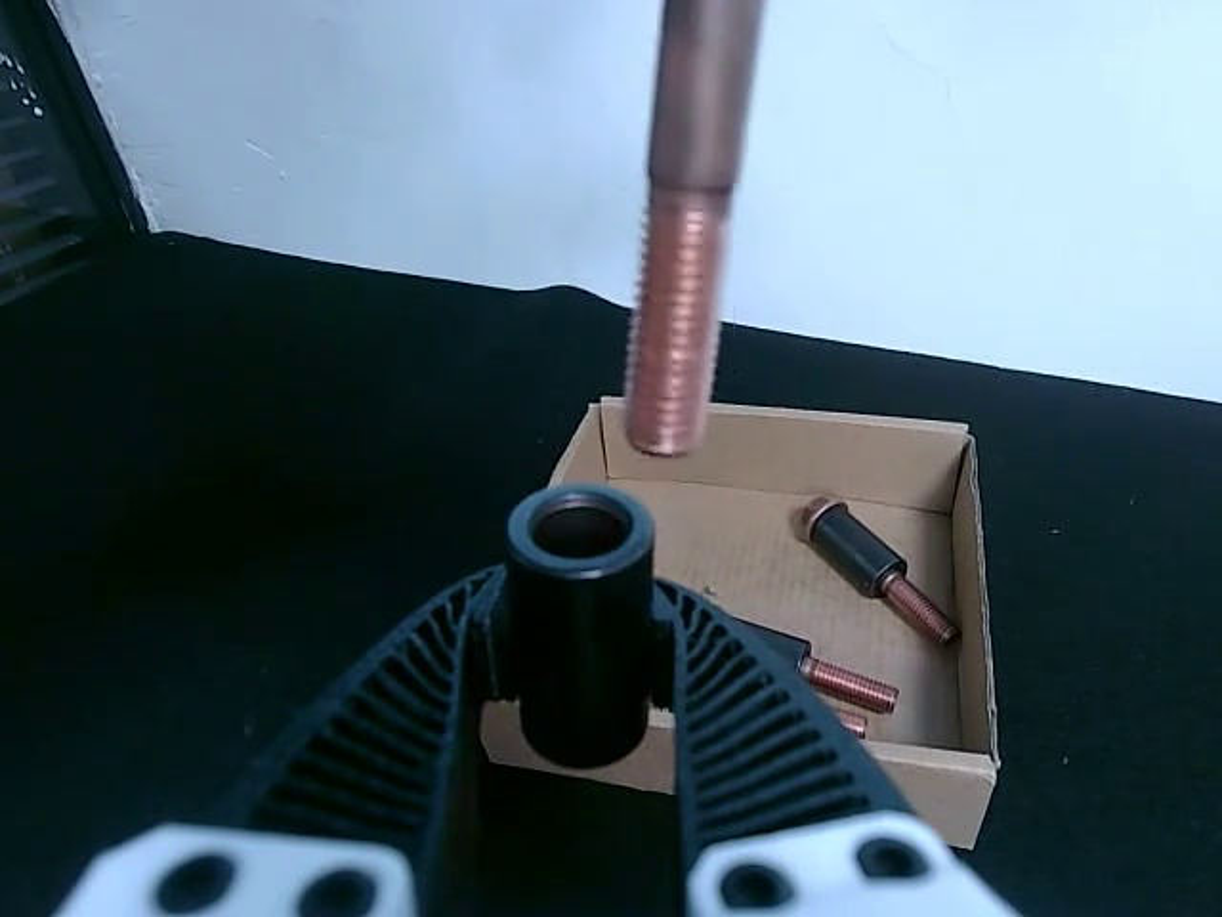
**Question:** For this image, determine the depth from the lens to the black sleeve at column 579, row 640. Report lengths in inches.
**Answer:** The black sleeve at column 579, row 640 has a depth from the camera of 4.5 in.

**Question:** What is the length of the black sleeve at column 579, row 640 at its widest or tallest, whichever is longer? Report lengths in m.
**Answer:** In the real world, the longest dimension of the black sleeve at column 579, row 640 is about 0.042 m.

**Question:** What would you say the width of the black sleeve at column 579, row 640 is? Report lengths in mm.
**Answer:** In reality, the black sleeve at column 579, row 640 is 20 mm wide.

